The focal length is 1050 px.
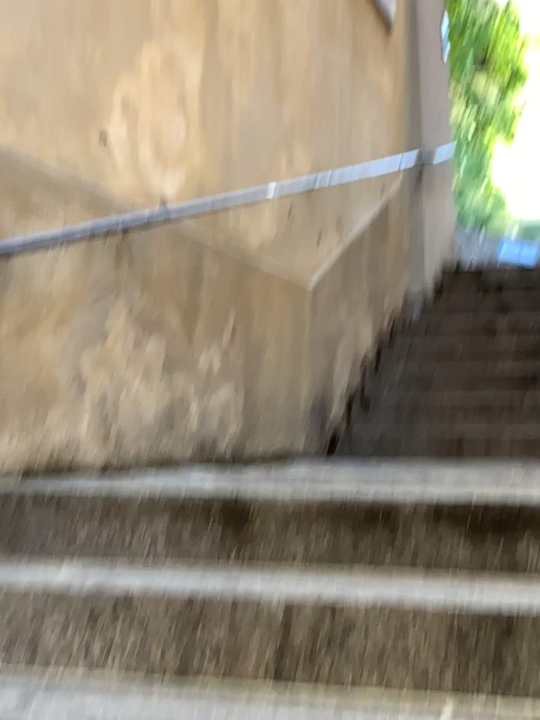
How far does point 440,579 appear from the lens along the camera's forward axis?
1777mm

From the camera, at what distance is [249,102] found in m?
3.96

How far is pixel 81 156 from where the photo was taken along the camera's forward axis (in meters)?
2.76

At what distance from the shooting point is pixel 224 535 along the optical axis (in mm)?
2110

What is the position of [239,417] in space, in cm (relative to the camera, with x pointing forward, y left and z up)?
(376, 11, -21)

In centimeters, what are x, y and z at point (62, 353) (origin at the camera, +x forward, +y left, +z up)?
(262, 51, 2)

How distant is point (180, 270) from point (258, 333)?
0.73 metres

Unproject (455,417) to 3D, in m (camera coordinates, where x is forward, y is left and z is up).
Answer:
(4.85, -0.86, -0.27)

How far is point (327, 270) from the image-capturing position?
4.86 metres

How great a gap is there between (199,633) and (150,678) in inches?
4.5

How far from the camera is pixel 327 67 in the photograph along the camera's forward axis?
500cm

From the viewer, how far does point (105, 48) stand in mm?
2915

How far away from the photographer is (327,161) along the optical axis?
193 inches

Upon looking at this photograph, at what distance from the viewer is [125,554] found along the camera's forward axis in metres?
2.14
